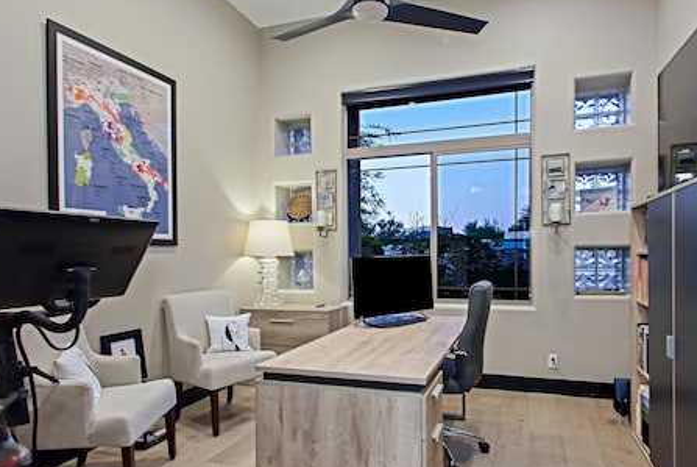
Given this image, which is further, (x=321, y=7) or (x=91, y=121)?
(x=321, y=7)

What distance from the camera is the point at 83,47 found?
2987mm

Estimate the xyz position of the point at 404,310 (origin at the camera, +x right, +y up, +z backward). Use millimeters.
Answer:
(408, -549, -3155)

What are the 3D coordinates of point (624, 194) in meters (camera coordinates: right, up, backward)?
(2.36, 0.33, -3.67)

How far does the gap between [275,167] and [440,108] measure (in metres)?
1.83

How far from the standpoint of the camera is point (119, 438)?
226 centimetres

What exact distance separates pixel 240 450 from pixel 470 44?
3834 mm

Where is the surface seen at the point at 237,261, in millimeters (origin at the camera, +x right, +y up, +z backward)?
(-1078, -281, -4458)

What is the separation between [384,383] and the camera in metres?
1.77

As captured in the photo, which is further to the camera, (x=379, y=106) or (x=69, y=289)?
(x=379, y=106)

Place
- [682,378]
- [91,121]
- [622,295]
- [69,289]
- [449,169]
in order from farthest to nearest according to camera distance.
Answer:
[449,169], [622,295], [91,121], [682,378], [69,289]

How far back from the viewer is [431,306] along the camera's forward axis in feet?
10.8

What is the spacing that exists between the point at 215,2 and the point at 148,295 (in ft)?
9.01

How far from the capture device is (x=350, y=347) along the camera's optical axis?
2270 millimetres

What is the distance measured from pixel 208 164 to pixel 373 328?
90.4 inches

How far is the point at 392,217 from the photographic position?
4.60m

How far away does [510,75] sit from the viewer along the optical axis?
13.1 feet

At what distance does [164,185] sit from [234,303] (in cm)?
133

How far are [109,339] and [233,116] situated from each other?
239cm

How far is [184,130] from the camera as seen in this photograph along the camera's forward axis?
387 cm

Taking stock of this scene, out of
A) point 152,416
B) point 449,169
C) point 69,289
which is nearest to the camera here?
point 69,289

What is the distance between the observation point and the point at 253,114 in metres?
4.81
